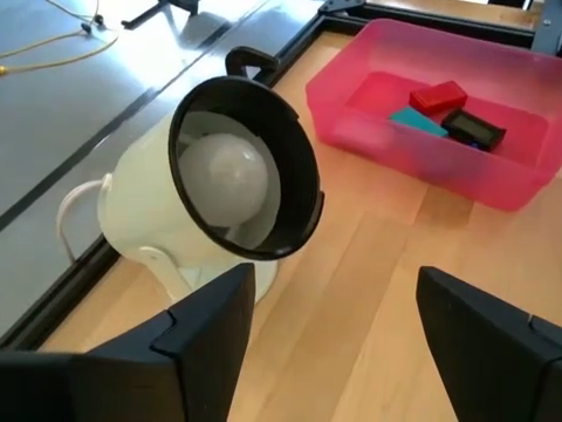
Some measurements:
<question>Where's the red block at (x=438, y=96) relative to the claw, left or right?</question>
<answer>That's right.</answer>
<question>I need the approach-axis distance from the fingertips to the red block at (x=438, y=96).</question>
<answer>Something like 38.7 cm.</answer>
